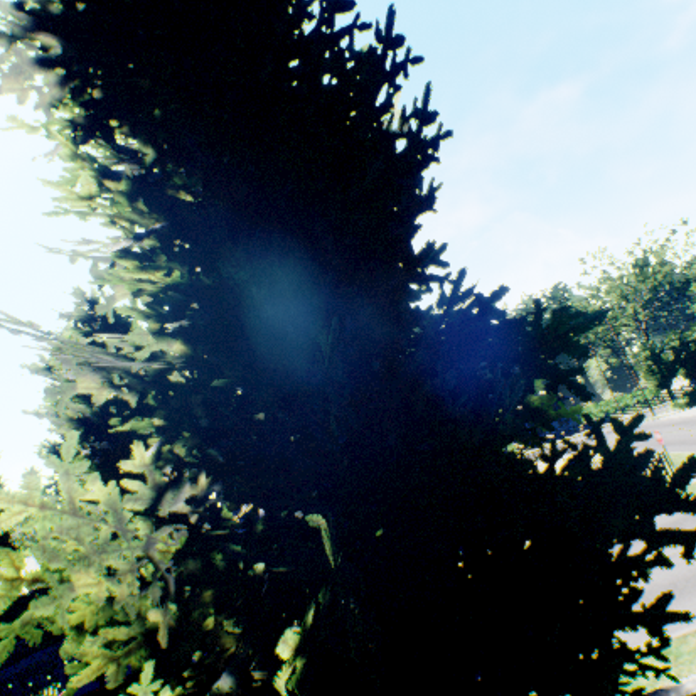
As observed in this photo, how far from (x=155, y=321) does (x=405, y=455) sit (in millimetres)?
3226

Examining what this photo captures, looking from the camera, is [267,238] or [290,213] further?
[267,238]

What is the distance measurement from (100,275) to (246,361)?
1934mm

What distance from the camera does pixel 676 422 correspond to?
4177 centimetres

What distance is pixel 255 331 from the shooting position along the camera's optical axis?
5477 mm

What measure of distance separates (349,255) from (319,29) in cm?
285

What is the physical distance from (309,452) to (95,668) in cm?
269

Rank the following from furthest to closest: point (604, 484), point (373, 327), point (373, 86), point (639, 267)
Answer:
1. point (639, 267)
2. point (373, 86)
3. point (373, 327)
4. point (604, 484)

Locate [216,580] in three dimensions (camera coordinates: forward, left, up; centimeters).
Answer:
(512, 120, -211)

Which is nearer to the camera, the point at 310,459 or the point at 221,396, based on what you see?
the point at 310,459

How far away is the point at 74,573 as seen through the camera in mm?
4125

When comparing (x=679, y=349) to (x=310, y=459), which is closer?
(x=310, y=459)

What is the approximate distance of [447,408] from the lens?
15.3ft

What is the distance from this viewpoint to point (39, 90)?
6.83 metres

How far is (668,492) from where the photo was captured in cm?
492

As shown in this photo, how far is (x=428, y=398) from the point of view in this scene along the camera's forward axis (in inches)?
238

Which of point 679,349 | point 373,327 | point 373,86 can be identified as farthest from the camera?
point 679,349

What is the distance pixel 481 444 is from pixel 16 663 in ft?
122

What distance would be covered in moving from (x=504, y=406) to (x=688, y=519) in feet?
52.4

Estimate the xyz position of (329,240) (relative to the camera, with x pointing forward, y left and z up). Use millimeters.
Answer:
(5545, 192, 1135)

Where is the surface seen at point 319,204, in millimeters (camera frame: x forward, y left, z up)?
(5162, 277, 1402)

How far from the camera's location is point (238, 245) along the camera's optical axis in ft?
20.6

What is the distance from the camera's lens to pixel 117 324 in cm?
2399
